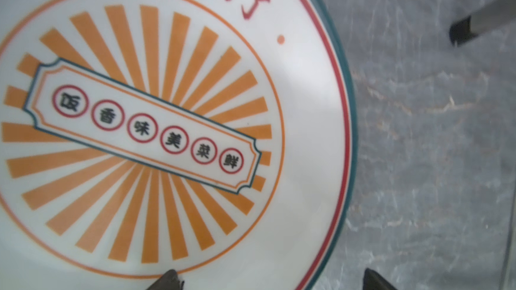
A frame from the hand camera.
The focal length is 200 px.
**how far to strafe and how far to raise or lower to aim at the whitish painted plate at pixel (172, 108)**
left 2.0 inches and up 2.6 inches

